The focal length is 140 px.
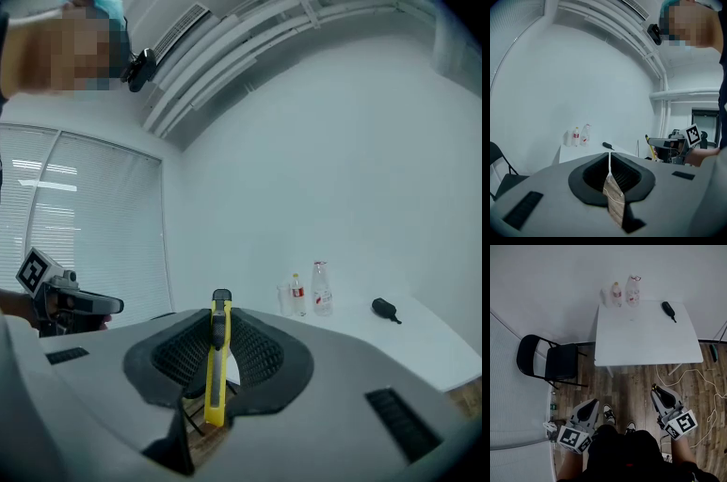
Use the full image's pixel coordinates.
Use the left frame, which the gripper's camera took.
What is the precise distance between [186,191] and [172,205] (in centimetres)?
24.8

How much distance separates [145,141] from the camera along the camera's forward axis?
1.18 m

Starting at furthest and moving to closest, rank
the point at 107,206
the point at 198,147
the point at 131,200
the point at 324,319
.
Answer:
the point at 198,147
the point at 131,200
the point at 107,206
the point at 324,319

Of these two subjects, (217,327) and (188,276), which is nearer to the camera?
(217,327)

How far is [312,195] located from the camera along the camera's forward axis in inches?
31.90

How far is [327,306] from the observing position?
684mm

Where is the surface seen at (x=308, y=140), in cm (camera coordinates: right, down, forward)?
(46.6, -66.3, 80.2)

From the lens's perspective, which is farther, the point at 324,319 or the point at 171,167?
the point at 171,167

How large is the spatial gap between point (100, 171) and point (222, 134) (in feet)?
3.93

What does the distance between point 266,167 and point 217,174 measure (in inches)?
19.08

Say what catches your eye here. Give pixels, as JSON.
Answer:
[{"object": "yellow utility knife", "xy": [217, 362]}]

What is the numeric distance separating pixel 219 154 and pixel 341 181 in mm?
1075

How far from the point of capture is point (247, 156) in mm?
1065

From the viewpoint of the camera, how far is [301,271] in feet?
2.75

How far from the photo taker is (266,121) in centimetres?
96.1

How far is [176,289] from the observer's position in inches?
47.85

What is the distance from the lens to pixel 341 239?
721 millimetres

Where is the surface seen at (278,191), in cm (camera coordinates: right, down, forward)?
(25.5, -33.2, 92.8)
